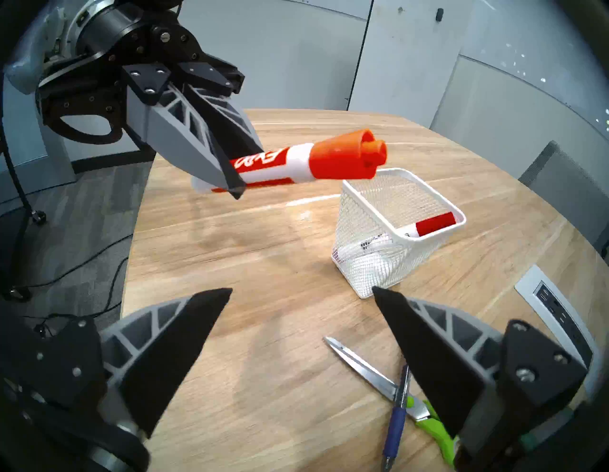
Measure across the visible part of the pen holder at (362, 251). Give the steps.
True span ≈ 13.3 cm
Opposite edges: (334, 262), (427, 184)
Span in the image = sqrt((427 - 334)^2 + (262 - 184)^2) = 121 px
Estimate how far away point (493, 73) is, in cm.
181.2
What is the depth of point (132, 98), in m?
0.106
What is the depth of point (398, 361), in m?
0.205
